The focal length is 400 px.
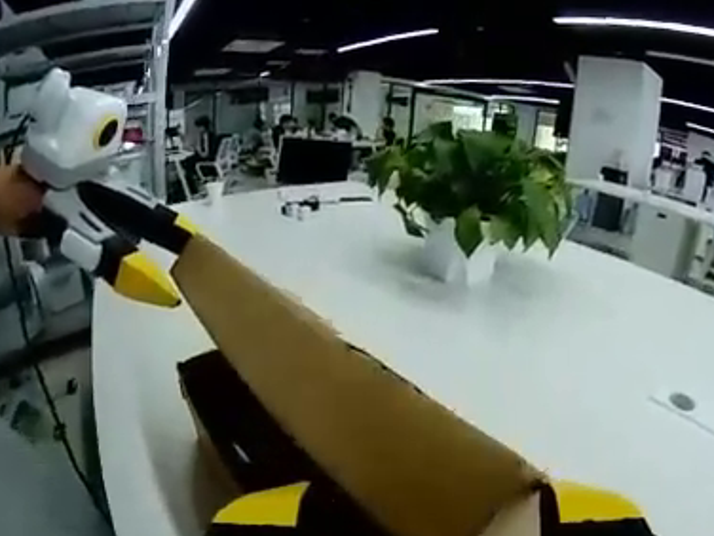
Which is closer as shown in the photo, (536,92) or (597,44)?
(597,44)

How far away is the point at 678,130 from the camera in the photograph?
4.674 meters

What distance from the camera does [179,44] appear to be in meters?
5.426

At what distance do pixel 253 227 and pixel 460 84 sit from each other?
20.325ft

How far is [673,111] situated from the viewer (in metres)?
4.616

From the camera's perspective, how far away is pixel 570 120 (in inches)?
197.69

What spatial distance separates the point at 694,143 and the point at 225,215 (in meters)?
6.810

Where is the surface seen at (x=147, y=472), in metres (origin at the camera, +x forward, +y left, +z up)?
(0.305, 0.207, -0.181)

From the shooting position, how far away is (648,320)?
23.22 inches

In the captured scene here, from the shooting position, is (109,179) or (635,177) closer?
(109,179)

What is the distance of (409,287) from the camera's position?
708mm

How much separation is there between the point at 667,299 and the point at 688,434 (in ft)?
1.614

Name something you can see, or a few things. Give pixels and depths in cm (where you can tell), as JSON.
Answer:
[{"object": "potted plant", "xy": [471, 177], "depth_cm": 61.1}, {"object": "metal shelf", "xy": [101, 25]}]

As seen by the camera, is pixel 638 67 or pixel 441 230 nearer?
pixel 441 230

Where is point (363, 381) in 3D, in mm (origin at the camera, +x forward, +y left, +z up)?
(126, -2, -36)

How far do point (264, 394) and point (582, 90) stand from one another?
20.360ft

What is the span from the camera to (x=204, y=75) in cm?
614.9

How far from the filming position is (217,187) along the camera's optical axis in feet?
4.781
